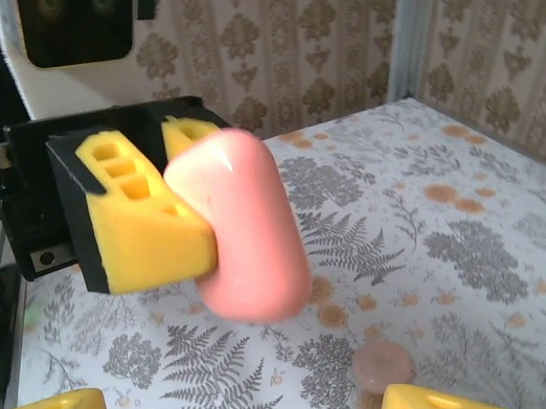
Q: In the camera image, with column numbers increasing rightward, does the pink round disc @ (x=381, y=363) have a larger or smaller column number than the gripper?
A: larger
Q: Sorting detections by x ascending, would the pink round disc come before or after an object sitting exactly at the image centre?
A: after
